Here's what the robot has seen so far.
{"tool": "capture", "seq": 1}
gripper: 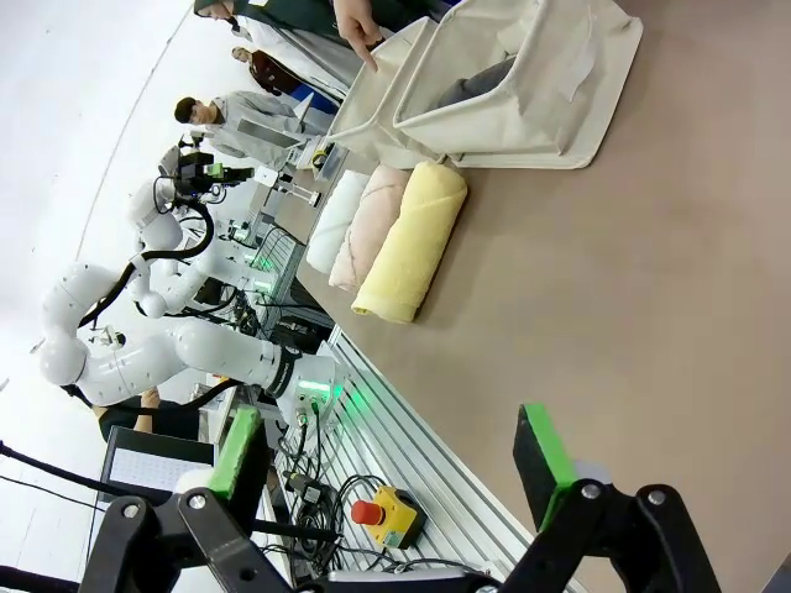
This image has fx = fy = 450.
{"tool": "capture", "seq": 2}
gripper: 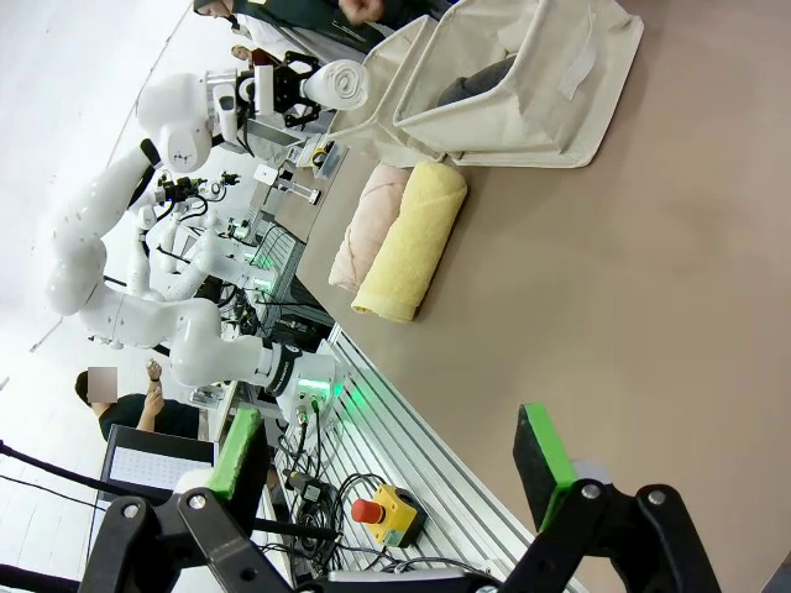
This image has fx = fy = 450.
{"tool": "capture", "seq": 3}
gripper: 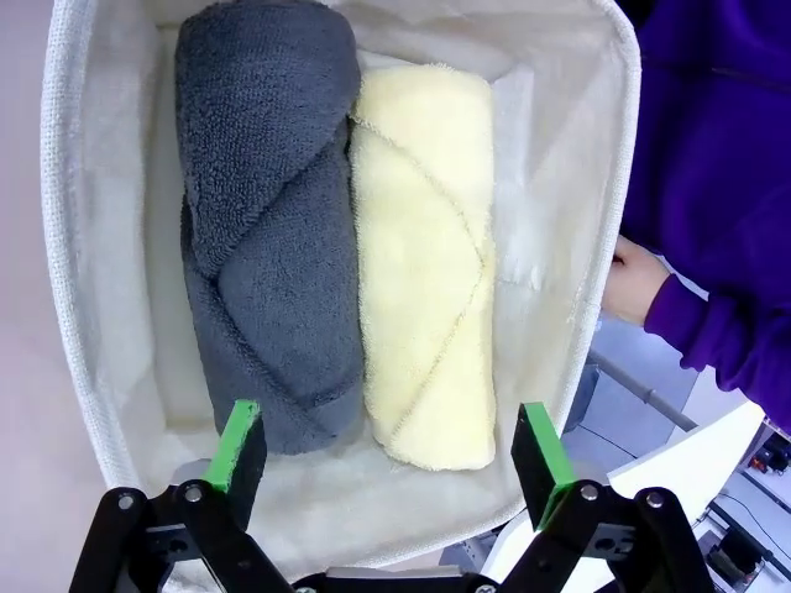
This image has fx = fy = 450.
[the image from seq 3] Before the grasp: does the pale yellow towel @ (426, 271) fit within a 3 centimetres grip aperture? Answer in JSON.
{"estimate": false}
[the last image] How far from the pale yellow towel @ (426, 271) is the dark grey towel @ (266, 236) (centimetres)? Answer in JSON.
{"estimate_cm": 8}
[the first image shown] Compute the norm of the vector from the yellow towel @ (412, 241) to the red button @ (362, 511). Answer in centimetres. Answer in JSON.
{"estimate_cm": 41}
